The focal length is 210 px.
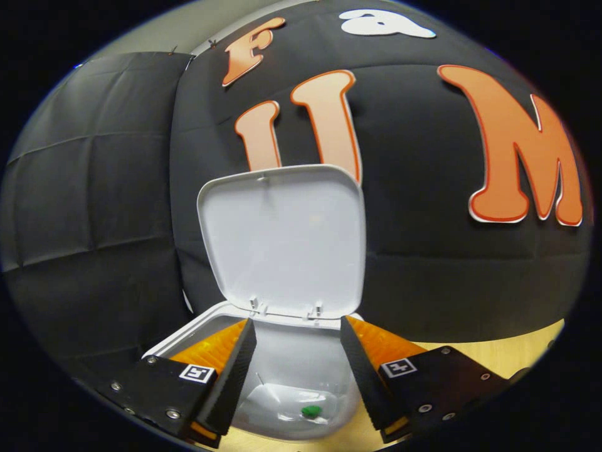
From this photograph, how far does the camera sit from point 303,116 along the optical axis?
1.175 feet

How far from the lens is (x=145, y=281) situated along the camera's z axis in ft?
1.201

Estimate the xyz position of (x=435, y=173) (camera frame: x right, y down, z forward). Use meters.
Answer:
(0.230, -0.102, 0.275)

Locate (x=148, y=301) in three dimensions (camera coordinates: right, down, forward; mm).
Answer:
(-389, 220, 371)

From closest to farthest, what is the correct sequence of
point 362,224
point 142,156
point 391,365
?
1. point 391,365
2. point 362,224
3. point 142,156

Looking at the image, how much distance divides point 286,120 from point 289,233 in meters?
0.306

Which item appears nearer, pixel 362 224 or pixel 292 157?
pixel 362 224

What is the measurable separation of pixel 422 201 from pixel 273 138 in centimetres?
34.5

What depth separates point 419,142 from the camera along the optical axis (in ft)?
0.892

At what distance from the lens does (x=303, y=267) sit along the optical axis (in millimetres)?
246

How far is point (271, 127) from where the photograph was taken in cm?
40.7

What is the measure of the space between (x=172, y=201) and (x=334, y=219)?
0.473 metres

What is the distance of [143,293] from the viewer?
1.201 feet

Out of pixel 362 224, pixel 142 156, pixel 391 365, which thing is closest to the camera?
pixel 391 365

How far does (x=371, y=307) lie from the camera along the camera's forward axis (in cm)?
42.0

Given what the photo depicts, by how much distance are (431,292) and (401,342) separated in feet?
1.071

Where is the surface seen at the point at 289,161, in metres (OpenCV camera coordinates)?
(-0.024, -0.159, 0.417)

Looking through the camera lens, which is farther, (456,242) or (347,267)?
(456,242)

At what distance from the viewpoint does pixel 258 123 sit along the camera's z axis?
0.421 metres

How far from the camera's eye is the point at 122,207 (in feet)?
1.113

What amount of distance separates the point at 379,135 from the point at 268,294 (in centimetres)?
35.0

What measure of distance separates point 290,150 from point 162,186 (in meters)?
0.359

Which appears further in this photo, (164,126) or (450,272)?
(164,126)
